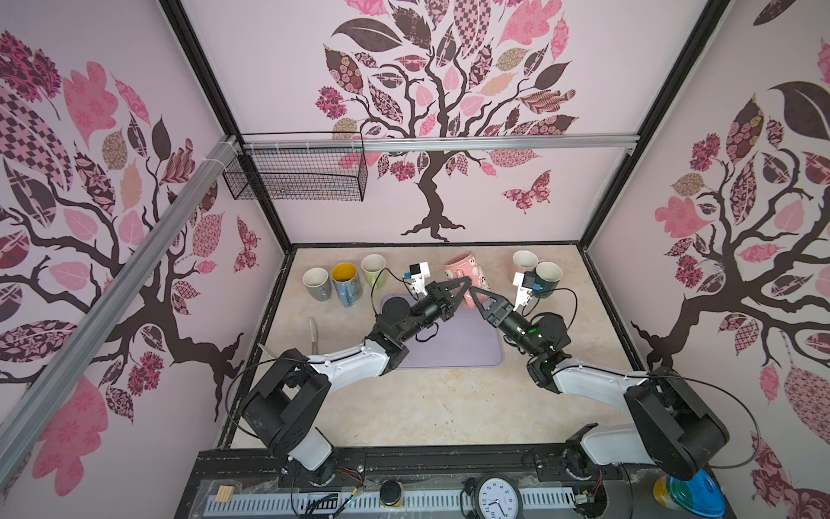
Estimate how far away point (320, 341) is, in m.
0.986
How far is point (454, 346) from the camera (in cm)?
98.0
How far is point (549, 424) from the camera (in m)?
0.825
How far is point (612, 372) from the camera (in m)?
0.541
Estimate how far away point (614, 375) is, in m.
0.532
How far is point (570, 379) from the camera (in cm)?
60.6
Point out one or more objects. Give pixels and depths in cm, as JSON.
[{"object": "grey mug", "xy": [316, 279], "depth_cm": 102.8}, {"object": "black wire basket", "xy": [305, 167], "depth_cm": 96.9}]
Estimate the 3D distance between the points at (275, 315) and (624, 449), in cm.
99.8
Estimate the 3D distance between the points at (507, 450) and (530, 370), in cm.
26.7
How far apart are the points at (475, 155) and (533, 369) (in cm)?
66.9
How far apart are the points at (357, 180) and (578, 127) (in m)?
0.668
